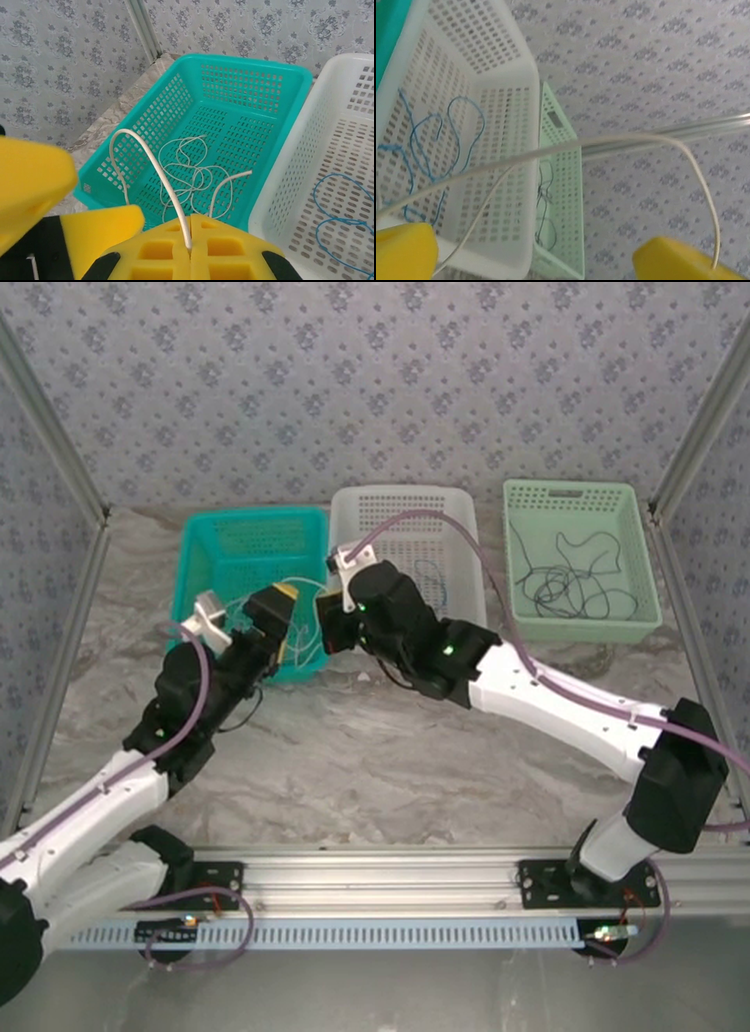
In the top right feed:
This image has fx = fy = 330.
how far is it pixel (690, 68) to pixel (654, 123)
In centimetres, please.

Close to 22 centimetres.

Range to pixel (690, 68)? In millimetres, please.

Roughly 700 millimetres.

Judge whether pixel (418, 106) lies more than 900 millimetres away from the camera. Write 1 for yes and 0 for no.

0

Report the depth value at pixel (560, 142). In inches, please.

It's about 33 inches away.

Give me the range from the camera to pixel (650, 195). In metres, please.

That's 0.86 metres.

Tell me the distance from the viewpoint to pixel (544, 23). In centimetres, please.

I'd say 60 centimetres.

